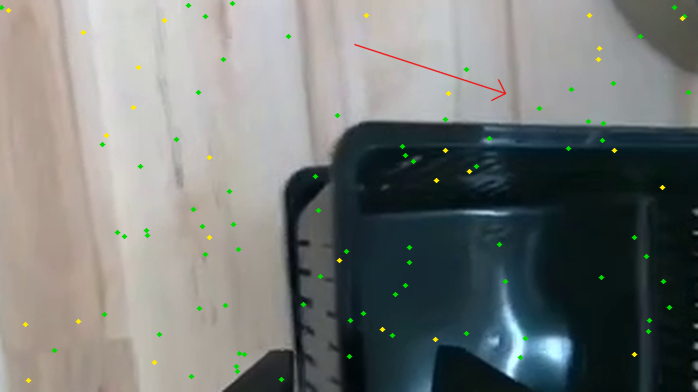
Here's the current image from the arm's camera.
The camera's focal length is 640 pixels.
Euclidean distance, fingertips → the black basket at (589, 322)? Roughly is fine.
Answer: 15 centimeters
